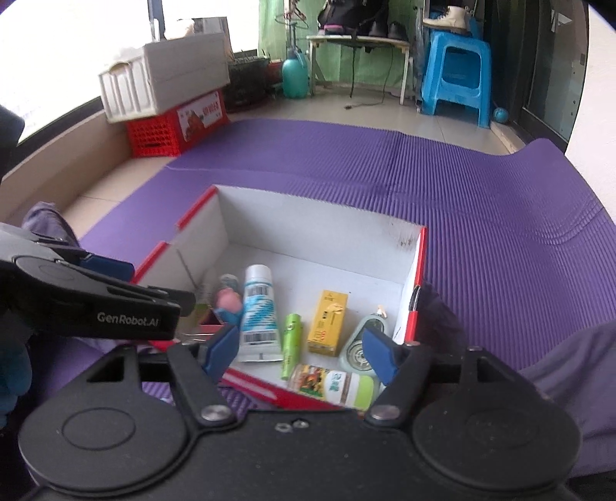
Between the point at (x=549, y=283) and the point at (x=308, y=158), the one that comes first in depth is the point at (x=549, y=283).
The photo places the point at (x=290, y=27) at a depth of 113.9 cm.
The point at (x=417, y=86) has a depth from the camera of 110.3 cm.
